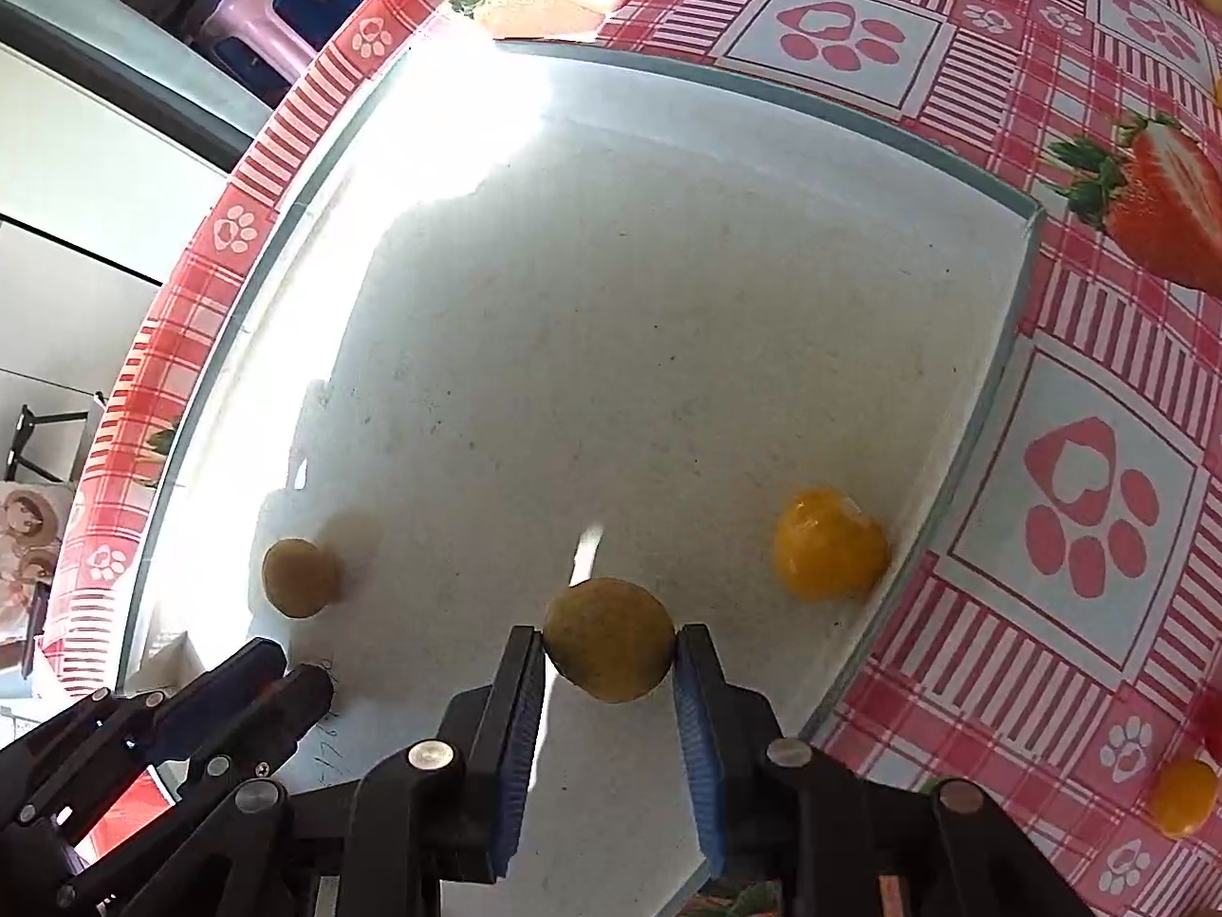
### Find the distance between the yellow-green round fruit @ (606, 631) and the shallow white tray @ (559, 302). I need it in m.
0.097

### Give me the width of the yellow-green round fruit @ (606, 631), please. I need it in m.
0.027

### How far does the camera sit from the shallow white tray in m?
0.160

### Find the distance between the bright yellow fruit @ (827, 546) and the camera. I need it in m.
0.112

